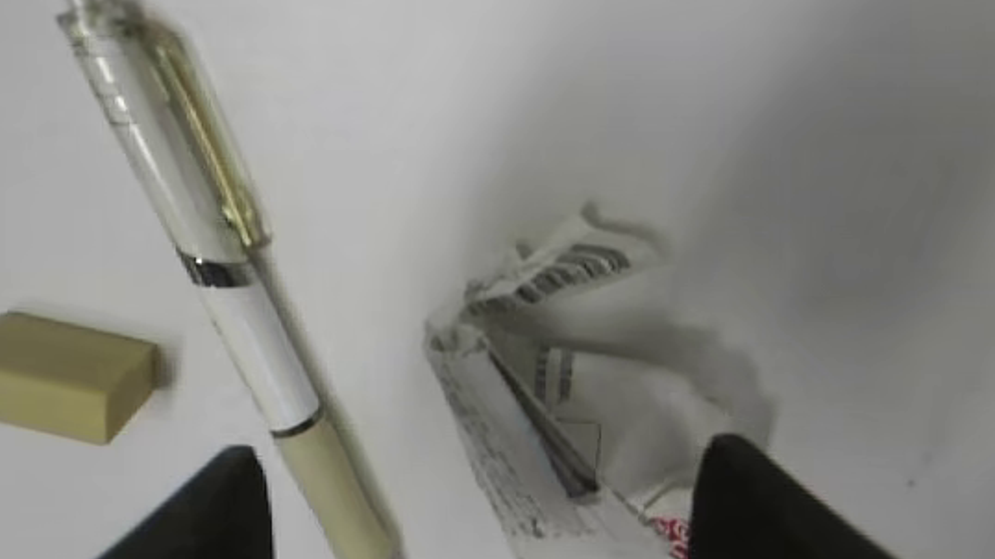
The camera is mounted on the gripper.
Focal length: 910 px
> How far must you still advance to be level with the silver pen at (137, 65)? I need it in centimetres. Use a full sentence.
The silver pen at (137, 65) lies ahead of the gripper tips, along the gripper axis, by 5.6 centimetres.
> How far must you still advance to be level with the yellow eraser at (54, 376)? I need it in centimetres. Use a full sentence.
The yellow eraser at (54, 376) lies ahead of the gripper tips, along the gripper axis, by 5.3 centimetres.
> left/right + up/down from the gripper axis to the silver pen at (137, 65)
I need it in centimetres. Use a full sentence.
The gripper should go 5.6 centimetres to the left and 4.9 centimetres up.
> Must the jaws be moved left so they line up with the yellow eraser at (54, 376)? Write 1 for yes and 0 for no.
1
